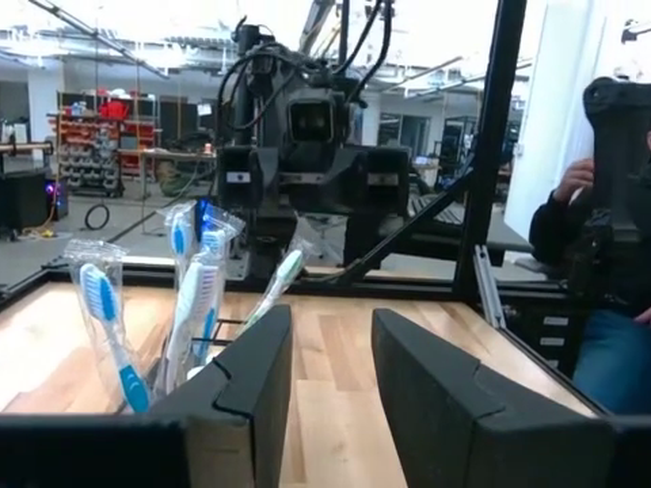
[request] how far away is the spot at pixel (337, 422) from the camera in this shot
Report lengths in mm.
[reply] Estimated at 428 millimetres.
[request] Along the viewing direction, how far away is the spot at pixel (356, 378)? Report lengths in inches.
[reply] I'd say 19.9 inches.
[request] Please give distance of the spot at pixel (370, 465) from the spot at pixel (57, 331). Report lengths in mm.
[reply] roughly 433 millimetres
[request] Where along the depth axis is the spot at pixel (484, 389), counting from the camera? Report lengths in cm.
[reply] Estimated at 6.7 centimetres.
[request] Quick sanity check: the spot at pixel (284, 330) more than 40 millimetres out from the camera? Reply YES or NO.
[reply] YES
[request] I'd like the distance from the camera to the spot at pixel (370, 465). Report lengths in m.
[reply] 0.376 metres, roughly.
